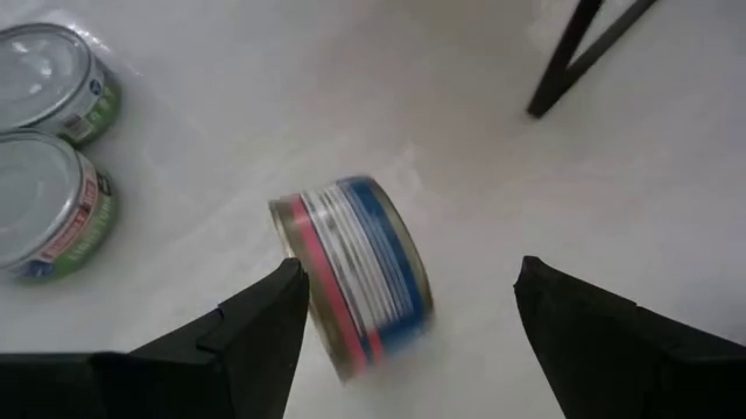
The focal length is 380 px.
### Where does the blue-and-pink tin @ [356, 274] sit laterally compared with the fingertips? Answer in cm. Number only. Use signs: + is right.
-1.7

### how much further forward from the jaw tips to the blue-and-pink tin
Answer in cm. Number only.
2.1

